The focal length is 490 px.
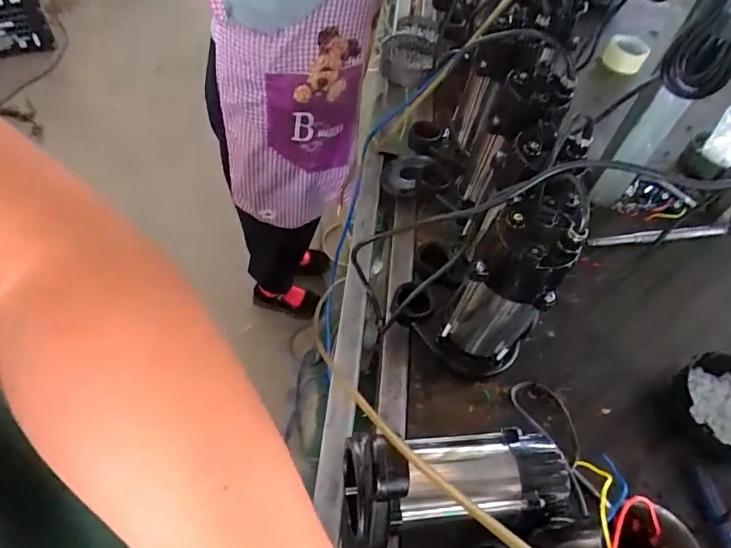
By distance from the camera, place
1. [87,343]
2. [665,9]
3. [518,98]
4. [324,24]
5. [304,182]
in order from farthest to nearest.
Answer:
[665,9] → [304,182] → [324,24] → [518,98] → [87,343]

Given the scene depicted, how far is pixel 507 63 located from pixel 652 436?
548 mm

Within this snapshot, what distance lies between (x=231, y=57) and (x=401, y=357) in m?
0.600

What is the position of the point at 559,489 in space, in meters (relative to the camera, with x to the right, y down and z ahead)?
(0.208, 0.232, 0.527)

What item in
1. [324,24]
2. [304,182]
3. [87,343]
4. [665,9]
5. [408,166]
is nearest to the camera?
[87,343]

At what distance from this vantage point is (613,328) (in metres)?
0.753

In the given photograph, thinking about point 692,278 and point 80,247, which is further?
point 692,278

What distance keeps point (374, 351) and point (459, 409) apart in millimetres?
729

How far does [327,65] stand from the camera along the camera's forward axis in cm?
85.5

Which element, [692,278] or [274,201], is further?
[274,201]

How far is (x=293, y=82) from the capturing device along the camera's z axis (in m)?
0.861

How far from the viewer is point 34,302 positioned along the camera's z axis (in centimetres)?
19.2

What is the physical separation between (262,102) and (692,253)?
2.607ft

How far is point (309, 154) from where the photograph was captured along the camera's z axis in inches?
39.40

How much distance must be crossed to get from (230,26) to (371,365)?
915 millimetres

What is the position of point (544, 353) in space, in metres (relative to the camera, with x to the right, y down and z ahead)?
(0.261, 0.116, 0.717)

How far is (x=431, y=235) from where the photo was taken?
2.585 feet

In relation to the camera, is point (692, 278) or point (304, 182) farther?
point (304, 182)

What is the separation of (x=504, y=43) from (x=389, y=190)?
28.9cm

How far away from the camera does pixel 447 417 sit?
0.635 metres

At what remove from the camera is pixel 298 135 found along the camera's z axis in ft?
3.098

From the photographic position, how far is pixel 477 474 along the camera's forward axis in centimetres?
53.5

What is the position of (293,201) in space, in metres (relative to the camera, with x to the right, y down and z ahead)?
(-0.160, -0.161, 1.084)
